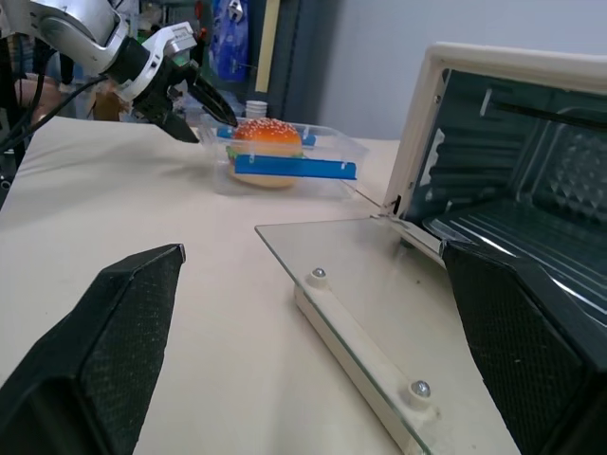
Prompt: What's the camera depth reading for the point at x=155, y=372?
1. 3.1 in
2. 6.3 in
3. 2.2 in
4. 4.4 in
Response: 1. 3.1 in

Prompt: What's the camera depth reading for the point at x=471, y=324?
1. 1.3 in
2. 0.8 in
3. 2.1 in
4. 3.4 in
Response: 4. 3.4 in

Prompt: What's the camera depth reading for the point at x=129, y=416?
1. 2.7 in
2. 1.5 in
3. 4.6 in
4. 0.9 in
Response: 1. 2.7 in

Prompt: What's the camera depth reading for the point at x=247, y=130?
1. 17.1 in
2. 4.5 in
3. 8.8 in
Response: 1. 17.1 in

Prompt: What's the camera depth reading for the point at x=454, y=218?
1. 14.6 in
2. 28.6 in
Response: 1. 14.6 in

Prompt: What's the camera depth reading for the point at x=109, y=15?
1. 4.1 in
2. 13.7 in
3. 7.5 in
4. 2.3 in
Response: 2. 13.7 in

